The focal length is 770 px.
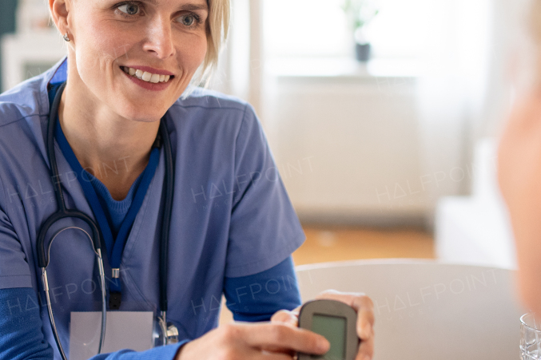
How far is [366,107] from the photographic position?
4302 mm

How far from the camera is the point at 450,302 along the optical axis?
1.39 metres

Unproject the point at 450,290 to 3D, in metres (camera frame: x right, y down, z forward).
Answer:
(0.31, 0.19, 1.39)

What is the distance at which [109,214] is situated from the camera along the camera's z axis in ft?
3.90

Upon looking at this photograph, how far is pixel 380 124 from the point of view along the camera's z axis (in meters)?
4.32

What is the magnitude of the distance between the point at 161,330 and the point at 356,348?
0.40 m

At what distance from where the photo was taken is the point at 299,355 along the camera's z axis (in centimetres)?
84

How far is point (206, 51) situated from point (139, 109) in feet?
0.54

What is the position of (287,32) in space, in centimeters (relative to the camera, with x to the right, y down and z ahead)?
(10, -87, 456)

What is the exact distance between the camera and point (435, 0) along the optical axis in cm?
418

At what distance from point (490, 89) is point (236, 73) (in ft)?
4.29

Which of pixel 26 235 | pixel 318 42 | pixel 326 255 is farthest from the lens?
pixel 318 42

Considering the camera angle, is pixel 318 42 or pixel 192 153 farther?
pixel 318 42

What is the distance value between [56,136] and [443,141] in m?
3.36

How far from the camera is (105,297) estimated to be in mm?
1132

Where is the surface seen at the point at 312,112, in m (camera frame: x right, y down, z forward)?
(0.23, -0.38, 4.30)

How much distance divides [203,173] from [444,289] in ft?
1.56

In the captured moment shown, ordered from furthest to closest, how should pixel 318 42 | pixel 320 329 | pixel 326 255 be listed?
pixel 318 42, pixel 326 255, pixel 320 329

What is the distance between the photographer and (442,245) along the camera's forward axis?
12.0ft

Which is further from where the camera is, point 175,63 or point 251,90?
point 251,90

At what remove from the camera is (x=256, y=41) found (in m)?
4.15

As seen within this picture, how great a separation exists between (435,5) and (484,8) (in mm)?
260
